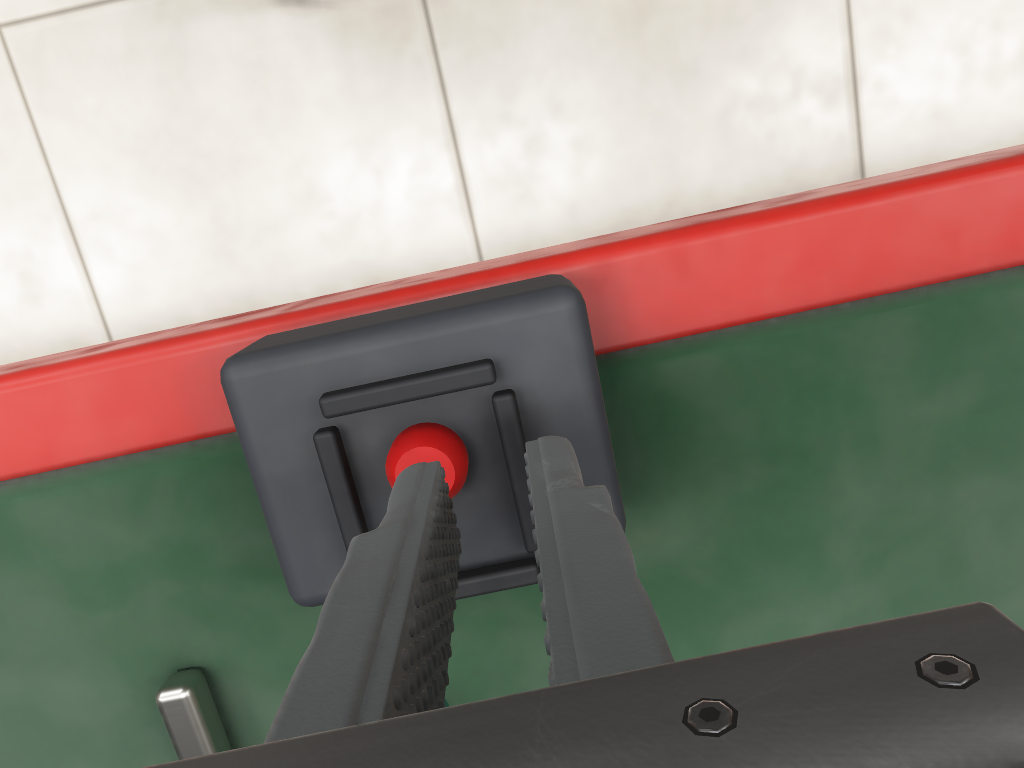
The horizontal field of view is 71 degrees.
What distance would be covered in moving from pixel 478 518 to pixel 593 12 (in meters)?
0.985

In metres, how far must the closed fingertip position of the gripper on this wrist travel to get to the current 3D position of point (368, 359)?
0.084

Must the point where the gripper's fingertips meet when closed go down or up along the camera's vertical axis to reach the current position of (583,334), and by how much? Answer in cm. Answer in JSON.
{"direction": "up", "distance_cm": 4.5}

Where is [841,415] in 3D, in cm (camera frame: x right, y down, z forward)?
(14.0, 1.3, 30.7)

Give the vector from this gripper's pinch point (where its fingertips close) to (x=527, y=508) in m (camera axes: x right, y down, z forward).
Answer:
(0.010, 0.015, 0.068)

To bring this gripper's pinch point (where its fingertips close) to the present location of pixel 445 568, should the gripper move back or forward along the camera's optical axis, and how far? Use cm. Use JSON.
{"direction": "back", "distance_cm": 3.1}

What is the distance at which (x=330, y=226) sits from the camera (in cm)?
110.9

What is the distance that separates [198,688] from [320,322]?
0.172m

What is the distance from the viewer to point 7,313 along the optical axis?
1.130 m

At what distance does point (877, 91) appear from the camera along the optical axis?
1.079m

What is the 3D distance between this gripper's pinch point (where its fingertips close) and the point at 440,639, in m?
0.055

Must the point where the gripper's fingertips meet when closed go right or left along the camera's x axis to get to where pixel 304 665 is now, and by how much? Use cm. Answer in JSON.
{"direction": "left", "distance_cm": 2.5}

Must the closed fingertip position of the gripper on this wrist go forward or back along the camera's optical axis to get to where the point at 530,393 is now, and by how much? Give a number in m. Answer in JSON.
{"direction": "forward", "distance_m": 0.066}

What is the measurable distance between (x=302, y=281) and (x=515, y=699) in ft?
3.687

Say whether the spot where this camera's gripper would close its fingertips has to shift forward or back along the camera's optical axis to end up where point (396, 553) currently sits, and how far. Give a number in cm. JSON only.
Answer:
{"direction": "back", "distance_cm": 5.1}

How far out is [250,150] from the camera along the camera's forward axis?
1.079 metres

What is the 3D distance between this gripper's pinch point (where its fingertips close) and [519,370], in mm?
72

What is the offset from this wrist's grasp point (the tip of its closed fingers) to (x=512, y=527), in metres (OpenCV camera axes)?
(0.005, 0.024, 0.078)

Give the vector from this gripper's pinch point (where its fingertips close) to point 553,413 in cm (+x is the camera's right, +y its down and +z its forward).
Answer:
(1.9, -1.8, 6.8)

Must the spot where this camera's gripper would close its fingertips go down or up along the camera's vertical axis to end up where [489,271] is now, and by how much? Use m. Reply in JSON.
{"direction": "up", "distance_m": 0.075}
